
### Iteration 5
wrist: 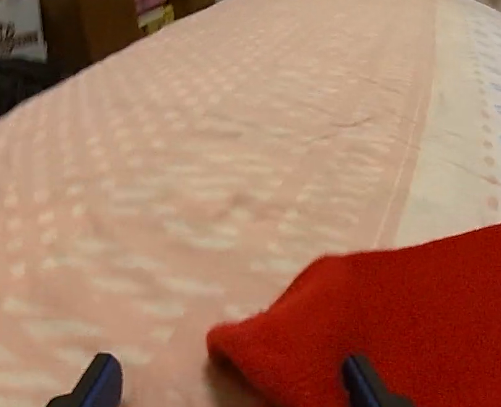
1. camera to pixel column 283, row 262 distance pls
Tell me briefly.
Close to 16.8 cm.
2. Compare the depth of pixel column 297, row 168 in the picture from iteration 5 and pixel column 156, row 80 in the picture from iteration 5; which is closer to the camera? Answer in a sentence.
The closer one is pixel column 297, row 168 in the picture from iteration 5.

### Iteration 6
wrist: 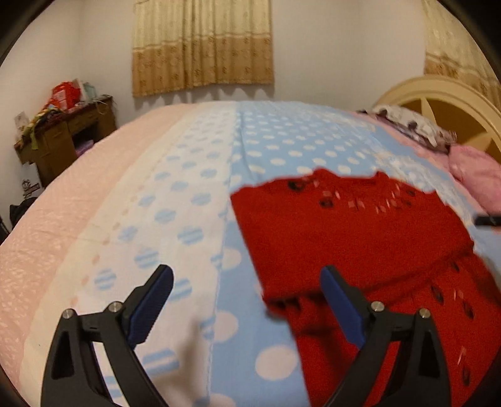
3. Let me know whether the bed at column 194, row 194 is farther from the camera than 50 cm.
No
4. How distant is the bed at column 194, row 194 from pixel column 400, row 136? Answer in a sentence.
The distance is about 105.4 cm.
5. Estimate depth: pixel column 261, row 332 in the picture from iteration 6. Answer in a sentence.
It's roughly 13.0 cm from the lens.
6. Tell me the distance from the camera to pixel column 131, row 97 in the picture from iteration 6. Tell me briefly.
Somewhere near 160.2 cm.
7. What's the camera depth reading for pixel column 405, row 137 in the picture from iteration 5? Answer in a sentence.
Pixel column 405, row 137 in the picture from iteration 5 sits about 27.1 cm away.
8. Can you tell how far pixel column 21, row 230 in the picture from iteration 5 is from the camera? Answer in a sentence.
That's 17.6 cm.
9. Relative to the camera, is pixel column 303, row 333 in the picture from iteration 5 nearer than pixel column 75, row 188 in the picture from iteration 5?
Yes
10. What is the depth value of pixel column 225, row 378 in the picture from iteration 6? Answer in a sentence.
I'd say 10.0 cm.
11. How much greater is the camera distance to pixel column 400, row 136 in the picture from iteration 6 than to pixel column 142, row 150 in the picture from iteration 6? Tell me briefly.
Around 26.6 cm deeper.
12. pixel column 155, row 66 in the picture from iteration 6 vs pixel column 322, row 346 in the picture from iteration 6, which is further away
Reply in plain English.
Pixel column 155, row 66 in the picture from iteration 6, I'd say.
